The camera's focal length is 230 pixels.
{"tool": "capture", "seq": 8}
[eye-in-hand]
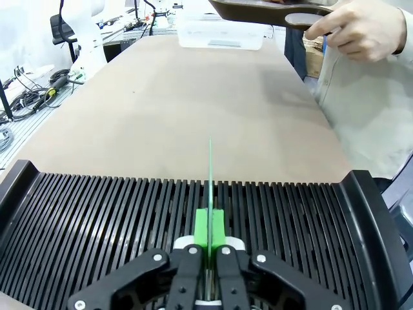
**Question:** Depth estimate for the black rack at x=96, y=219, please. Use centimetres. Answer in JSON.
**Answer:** {"result_cm": 22.4}

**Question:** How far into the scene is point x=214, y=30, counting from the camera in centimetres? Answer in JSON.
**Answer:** {"result_cm": 68.9}

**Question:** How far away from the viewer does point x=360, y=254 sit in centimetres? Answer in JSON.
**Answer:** {"result_cm": 18.9}

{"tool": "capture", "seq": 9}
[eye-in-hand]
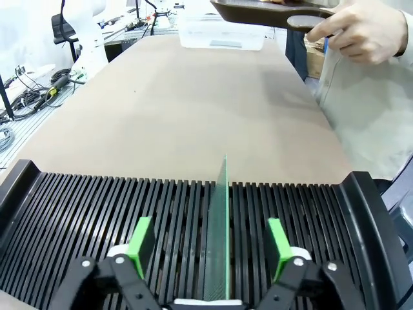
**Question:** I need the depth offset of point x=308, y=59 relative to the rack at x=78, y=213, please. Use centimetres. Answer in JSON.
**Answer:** {"result_cm": 241.6}

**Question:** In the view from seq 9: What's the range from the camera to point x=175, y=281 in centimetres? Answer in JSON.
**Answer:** {"result_cm": 18.4}

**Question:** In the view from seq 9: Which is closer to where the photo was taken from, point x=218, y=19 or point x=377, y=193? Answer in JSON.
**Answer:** {"result": "point x=377, y=193"}

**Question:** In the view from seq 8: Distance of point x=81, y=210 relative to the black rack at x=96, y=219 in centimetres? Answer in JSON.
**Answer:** {"result_cm": 2.6}

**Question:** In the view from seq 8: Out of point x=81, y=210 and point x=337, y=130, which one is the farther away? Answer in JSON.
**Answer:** {"result": "point x=337, y=130"}

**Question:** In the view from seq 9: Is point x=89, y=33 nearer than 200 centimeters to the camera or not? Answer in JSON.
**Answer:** {"result": true}

